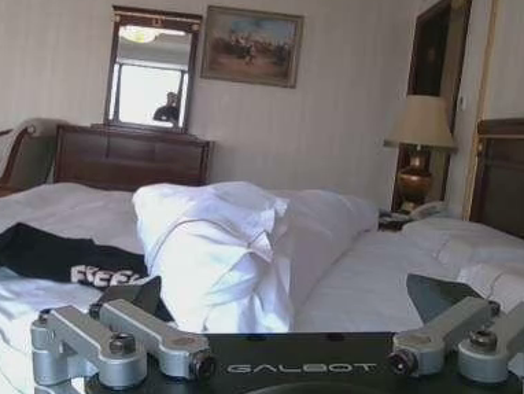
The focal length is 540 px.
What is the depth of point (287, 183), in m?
4.497
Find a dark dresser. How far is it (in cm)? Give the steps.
Position in the image: (99, 155)
Opposite edges: (57, 153), (207, 167)
Apparent size = sqrt((207 - 57)^2 + (167 - 153)^2) = 151 px
Actual size: about 112.4 cm
Distance from the camera = focal length * actual size / apparent size = 540 * 112.4 / 151 = 402.0 cm
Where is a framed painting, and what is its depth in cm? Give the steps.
Position in the image: (251, 45)
Opposite edges: (203, 41), (298, 52)
Apparent size = sqrt((298 - 203)^2 + (52 - 41)^2) = 96 px
Actual size: about 78.5 cm
Distance from the camera = focal length * actual size / apparent size = 540 * 78.5 / 96 = 441.6 cm
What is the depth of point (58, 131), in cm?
401.6
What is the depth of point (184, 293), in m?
0.954
